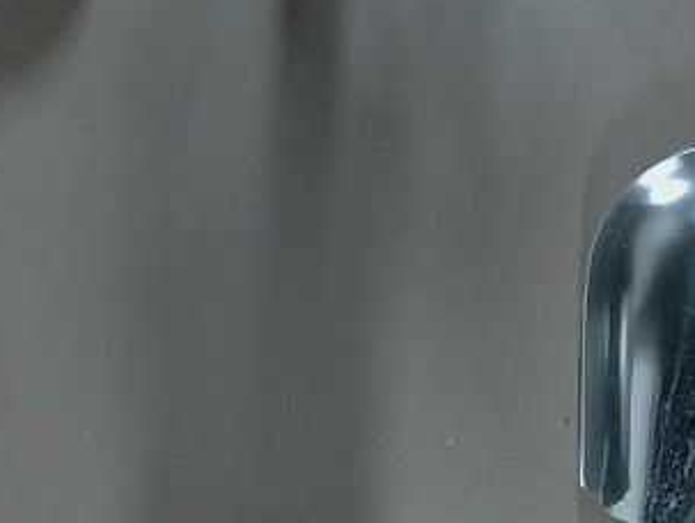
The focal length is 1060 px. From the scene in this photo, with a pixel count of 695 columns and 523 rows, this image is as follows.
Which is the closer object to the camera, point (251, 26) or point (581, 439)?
point (581, 439)

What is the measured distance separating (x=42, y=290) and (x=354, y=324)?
0.403 feet

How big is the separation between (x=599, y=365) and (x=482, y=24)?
0.144 metres

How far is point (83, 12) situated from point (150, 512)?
0.655ft

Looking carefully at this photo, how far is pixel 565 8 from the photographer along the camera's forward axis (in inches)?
16.44

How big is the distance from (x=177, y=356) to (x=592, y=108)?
0.190 metres

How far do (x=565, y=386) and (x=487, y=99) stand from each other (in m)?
0.118

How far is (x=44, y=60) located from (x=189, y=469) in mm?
172

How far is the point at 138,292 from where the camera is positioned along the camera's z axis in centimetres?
43.1

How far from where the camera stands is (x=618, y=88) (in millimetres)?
412

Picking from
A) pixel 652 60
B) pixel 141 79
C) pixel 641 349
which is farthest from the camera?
pixel 141 79

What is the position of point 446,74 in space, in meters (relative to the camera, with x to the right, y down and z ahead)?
(0.039, -0.074, 0.422)

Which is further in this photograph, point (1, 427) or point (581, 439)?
point (1, 427)

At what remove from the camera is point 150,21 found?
17.36 inches

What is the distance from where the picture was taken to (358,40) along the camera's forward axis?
428 mm

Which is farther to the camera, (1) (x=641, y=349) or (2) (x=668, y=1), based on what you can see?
(2) (x=668, y=1)

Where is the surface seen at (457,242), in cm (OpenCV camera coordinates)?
(4.3, -0.8, 41.5)

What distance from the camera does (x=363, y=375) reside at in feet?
1.364

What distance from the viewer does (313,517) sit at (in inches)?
16.28

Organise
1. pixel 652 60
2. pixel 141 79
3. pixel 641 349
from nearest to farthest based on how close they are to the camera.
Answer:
pixel 641 349, pixel 652 60, pixel 141 79

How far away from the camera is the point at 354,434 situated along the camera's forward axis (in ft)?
1.359

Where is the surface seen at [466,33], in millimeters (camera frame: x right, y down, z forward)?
(48, -91, 423)

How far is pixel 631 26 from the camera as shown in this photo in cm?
41.3
